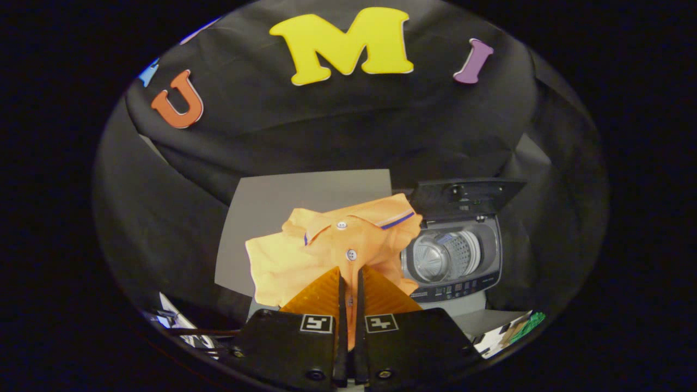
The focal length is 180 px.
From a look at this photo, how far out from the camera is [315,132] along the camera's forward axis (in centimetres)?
53.6

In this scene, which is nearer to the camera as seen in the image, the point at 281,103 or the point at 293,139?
the point at 281,103

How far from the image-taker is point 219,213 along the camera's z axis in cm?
82.0

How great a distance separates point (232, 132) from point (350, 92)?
447mm

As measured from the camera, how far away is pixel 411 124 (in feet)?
1.659

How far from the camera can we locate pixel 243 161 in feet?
2.128

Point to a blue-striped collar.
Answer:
(317, 233)

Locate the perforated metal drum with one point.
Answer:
(444, 256)

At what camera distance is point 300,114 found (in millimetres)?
457

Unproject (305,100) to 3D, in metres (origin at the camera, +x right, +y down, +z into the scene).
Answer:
(-0.137, -0.318, 0.407)

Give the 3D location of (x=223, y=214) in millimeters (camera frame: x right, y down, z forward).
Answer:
(-805, 111, 860)

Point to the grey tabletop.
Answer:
[305, 196]

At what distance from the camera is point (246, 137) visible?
0.518 m

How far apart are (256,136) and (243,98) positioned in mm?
196

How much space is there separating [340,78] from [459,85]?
0.341 m

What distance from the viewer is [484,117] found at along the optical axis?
1.391 ft

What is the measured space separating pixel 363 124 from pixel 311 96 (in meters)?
0.196

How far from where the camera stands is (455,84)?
1.062ft

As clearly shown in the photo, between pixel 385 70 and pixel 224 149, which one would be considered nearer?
pixel 385 70
